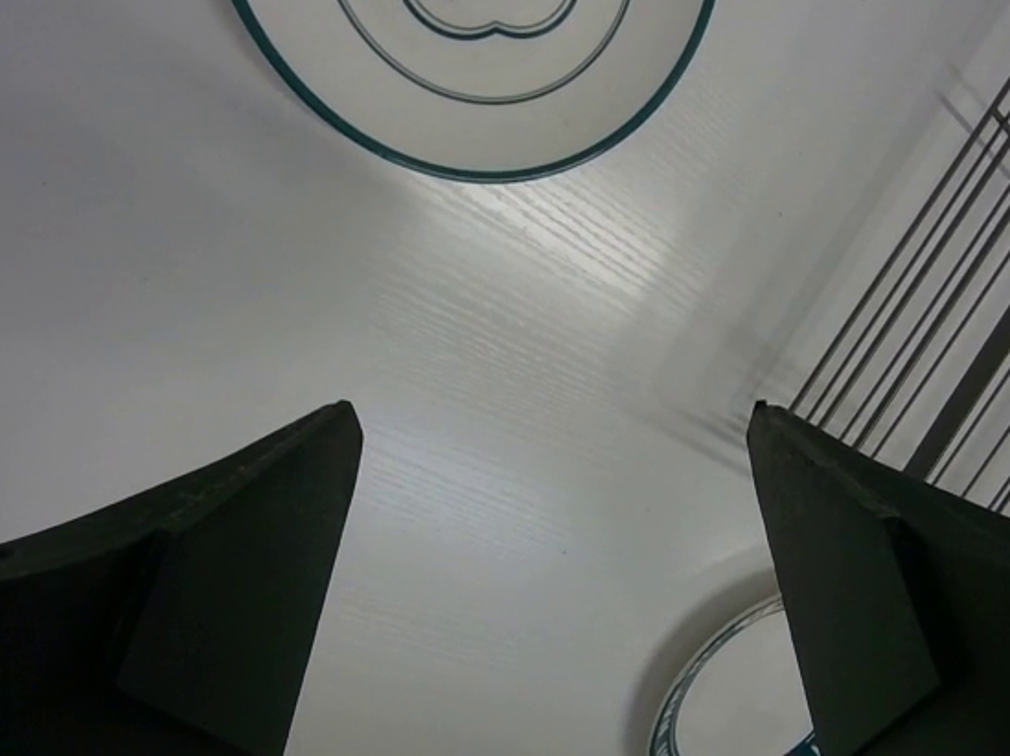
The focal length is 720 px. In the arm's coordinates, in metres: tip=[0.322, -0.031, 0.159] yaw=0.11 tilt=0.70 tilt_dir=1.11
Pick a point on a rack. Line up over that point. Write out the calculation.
Rack: pixel (999, 335)
Spot straight below the gripper: (403, 272)
Gap right in the picture: about 0.193 m
Gap up in the picture: about -0.020 m
Picture right, in the arm's axes = (cos(yaw), sin(yaw)) = (cos(0.11), sin(0.11)) = (0.994, 0.110)
Picture up, in the arm's axes = (-sin(yaw), cos(yaw)) = (-0.110, 0.994)
Move = gap right * picture right + gap up * picture up = 0.193 * (0.994, 0.110) + (-0.020) * (-0.110, 0.994) = (0.194, 0.001) m
Target = tip + move = (0.322, -0.031) + (0.194, 0.001) = (0.516, -0.030) m
Distance to move = sqrt(0.194^2 + 0.001^2) = 0.194 m
Lined up already (within 0.02 m)? 0.194 >= 0.02, so no
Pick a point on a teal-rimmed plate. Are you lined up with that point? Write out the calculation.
Teal-rimmed plate: pixel (488, 34)
Spot straight below the gripper: (403, 272)
Gap right in the picture: about 0.036 m
Gap up in the picture: about 0.088 m
Picture right, in the arm's axes = (cos(yaw), sin(yaw)) = (cos(0.11), sin(0.11)) = (0.994, 0.110)
Picture up, in the arm's axes = (-sin(yaw), cos(yaw)) = (-0.110, 0.994)
Move = gap right * picture right + gap up * picture up = 0.036 * (0.994, 0.110) + 0.088 * (-0.110, 0.994) = (0.026, 0.091) m
Target = tip + move = (0.322, -0.031) + (0.026, 0.091) = (0.348, 0.060) m
Distance to move = sqrt(0.026^2 + 0.091^2) = 0.095 m
Lined up (within 0.02 m)? 0.095 >= 0.02, so no
